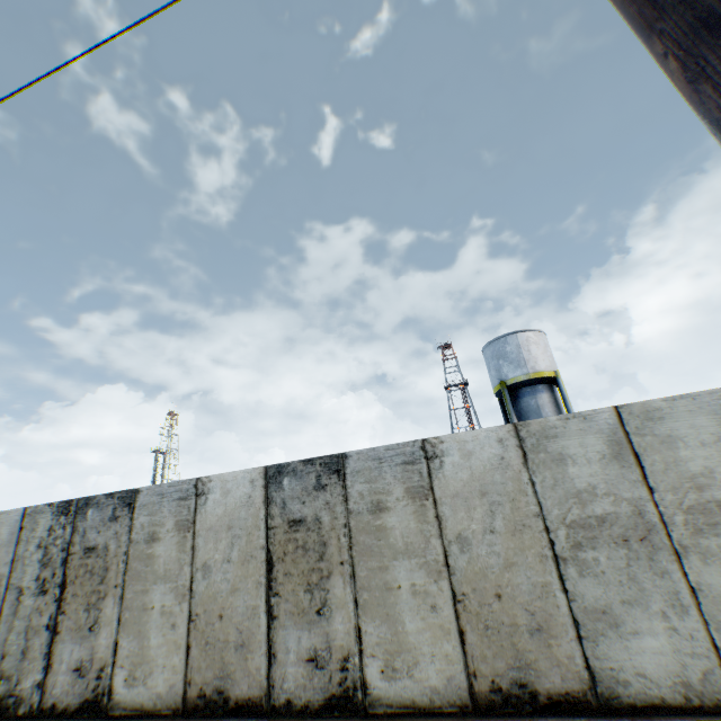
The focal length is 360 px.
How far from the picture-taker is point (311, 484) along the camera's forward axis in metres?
5.26

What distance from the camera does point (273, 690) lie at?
4.46 metres

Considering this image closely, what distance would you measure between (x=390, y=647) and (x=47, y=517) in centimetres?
631

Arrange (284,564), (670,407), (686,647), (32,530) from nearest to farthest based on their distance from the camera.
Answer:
(686,647) < (670,407) < (284,564) < (32,530)

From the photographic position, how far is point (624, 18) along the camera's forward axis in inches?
45.3

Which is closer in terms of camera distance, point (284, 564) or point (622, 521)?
point (622, 521)

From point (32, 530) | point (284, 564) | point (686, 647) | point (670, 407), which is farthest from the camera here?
point (32, 530)

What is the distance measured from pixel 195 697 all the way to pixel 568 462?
565 cm

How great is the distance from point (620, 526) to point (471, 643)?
214 cm

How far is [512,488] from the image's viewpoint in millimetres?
4512

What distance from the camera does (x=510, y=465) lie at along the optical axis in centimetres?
461

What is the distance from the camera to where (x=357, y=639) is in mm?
4398

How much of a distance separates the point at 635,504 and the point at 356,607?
353cm

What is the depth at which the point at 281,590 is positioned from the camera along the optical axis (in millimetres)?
4852

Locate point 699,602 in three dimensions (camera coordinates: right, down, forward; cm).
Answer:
(345, 246, 367)

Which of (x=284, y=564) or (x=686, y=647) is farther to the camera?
(x=284, y=564)

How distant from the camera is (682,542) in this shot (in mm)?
3873

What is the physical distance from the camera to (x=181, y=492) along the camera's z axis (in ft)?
19.1

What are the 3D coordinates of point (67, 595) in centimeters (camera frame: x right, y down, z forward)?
(-467, 374, 574)

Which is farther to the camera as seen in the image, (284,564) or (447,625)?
(284,564)

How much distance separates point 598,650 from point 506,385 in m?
19.8

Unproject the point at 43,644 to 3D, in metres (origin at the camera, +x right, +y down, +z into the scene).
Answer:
(-4.88, 4.38, 5.55)

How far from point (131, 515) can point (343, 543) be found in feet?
12.2
